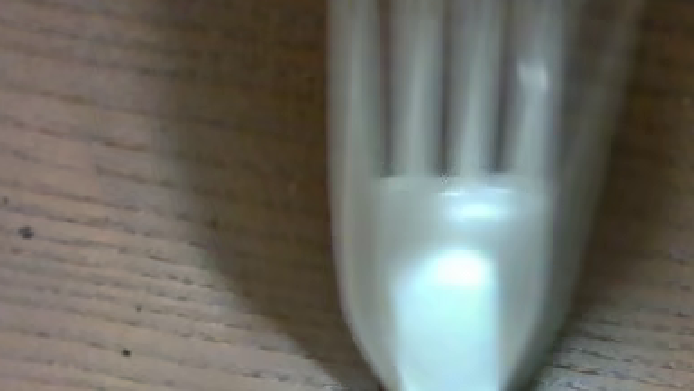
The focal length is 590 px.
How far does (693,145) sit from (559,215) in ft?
0.058

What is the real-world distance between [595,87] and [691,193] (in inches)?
0.75

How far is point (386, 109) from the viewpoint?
67mm

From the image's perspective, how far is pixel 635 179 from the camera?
67mm

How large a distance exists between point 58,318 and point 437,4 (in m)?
0.069

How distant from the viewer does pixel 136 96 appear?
7.3 centimetres

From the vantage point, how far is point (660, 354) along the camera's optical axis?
0.078 metres

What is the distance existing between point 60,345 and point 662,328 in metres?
0.088

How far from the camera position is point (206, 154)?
75 millimetres

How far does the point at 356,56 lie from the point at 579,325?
47 millimetres

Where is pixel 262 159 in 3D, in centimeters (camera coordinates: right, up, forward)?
(-1.0, 0.4, 7.4)

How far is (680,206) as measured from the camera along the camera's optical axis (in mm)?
67

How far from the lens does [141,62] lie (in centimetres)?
7.1

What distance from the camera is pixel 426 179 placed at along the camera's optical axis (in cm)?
6.9

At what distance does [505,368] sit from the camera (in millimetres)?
78

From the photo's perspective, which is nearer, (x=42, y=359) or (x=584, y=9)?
(x=584, y=9)

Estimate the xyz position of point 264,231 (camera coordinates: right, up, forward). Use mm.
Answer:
(-10, -5, 78)

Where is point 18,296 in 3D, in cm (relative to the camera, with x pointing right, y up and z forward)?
(-4.6, -1.4, 9.0)

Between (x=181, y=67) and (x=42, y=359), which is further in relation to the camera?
(x=42, y=359)

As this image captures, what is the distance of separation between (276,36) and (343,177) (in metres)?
0.017
